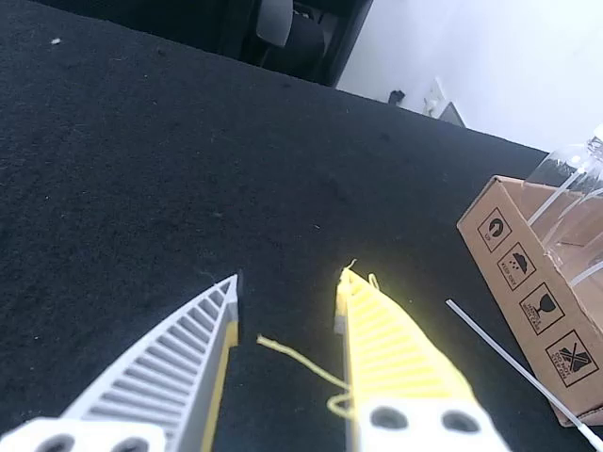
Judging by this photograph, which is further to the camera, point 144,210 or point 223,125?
point 223,125

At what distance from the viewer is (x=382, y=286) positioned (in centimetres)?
27.2

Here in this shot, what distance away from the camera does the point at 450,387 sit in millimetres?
87

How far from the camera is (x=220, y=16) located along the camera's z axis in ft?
2.302

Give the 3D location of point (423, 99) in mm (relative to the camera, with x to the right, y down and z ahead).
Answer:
(532, -485, 1709)

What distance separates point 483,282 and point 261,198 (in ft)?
0.549

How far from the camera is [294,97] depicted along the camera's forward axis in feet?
1.360

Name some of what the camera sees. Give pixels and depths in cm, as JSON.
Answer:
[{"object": "cardboard box", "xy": [532, 283], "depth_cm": 26.0}, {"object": "thin tube", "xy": [509, 362], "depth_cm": 25.7}]

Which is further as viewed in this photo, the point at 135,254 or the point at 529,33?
the point at 529,33

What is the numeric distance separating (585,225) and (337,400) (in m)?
0.212

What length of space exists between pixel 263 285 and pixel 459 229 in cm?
17.8

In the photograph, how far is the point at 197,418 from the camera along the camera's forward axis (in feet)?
0.270

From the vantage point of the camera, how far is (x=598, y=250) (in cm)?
29.9

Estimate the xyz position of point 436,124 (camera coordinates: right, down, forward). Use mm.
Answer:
(159, -104, 464)

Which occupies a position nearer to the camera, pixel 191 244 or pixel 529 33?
pixel 191 244

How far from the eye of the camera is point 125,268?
0.743 ft

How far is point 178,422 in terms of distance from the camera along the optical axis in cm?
7.5

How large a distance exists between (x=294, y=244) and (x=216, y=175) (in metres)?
0.077
